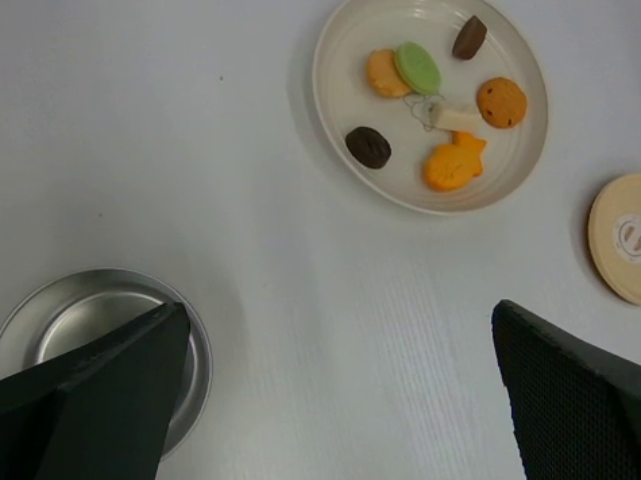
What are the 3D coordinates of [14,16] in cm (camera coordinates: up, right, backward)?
(15.7, -21.5, -37.3)

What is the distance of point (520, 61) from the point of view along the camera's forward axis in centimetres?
44.1

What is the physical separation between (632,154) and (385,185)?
0.799ft

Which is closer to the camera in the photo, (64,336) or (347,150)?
(64,336)

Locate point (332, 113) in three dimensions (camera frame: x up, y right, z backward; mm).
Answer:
(96, 9, -403)

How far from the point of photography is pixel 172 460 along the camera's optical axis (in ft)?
1.113

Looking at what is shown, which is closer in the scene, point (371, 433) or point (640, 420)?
point (640, 420)

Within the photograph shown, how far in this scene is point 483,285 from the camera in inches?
16.16

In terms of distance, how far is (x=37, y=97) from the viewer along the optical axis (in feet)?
1.199

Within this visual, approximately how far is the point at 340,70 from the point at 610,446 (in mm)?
367

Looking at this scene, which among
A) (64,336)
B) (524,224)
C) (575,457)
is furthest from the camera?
(524,224)

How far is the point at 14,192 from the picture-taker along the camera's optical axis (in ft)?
1.151

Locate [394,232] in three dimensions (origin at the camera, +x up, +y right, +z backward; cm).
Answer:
(0.6, 5.7, -40.3)

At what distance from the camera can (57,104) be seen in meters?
0.368

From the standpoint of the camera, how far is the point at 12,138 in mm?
357

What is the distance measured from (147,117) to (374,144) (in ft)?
0.541

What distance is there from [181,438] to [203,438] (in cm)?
4.1

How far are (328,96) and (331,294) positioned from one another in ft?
0.493

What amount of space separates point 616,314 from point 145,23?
0.439 metres

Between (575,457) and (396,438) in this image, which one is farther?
(396,438)

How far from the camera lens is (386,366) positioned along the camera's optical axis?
1.252ft

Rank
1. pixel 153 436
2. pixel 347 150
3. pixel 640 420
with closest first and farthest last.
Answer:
1. pixel 640 420
2. pixel 153 436
3. pixel 347 150

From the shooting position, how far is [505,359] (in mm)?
138
